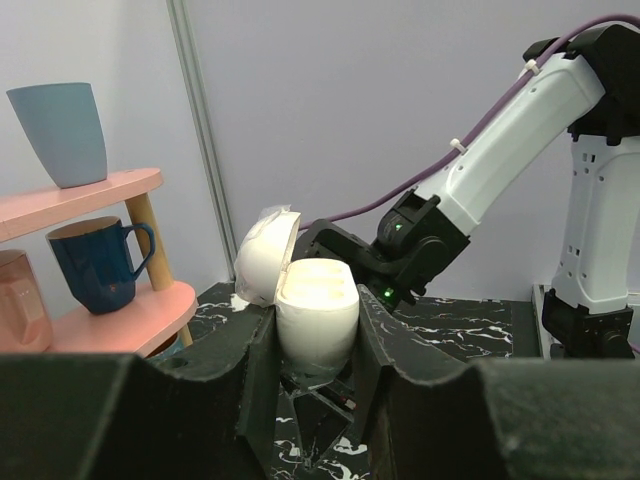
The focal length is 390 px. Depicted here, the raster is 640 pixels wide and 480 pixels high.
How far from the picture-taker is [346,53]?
778mm

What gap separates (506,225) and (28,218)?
0.762m

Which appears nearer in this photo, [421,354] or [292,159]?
[421,354]

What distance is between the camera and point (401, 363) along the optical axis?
7.6 centimetres

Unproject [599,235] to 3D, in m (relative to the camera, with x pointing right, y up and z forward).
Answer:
(0.290, 0.008, 0.403)

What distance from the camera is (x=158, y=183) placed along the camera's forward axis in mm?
458

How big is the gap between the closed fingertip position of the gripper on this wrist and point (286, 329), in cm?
4.6

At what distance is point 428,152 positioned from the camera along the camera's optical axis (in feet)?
2.566

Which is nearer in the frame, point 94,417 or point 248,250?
point 94,417

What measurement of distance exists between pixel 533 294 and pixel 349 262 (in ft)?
1.884

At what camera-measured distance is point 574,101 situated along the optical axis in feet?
1.125

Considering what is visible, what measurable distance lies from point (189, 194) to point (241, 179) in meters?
0.130

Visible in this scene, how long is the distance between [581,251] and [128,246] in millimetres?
551

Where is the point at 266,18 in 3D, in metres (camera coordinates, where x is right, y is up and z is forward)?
(-0.116, 0.474, 0.814)

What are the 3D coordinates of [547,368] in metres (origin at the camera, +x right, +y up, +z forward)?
(0.020, -0.011, 0.034)

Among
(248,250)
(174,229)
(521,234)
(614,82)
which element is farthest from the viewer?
(174,229)

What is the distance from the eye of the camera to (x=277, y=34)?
2.680ft

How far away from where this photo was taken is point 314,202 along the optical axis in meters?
0.918

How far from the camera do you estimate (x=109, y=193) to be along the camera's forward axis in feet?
1.259

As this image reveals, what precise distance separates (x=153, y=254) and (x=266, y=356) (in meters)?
0.482

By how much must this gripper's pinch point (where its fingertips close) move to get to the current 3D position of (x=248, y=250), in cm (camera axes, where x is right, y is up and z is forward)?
(-2.0, 1.7, -3.0)

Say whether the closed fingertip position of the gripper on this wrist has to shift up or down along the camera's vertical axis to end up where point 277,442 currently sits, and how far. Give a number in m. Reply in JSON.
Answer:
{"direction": "down", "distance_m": 0.026}

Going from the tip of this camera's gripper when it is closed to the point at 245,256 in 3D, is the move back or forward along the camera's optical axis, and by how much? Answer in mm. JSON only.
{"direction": "back", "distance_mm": 30}

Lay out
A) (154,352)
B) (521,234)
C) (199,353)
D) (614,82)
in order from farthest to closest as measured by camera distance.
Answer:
1. (521,234)
2. (154,352)
3. (614,82)
4. (199,353)

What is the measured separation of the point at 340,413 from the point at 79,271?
33.9 centimetres

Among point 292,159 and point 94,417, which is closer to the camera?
point 94,417

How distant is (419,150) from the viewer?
78.7cm
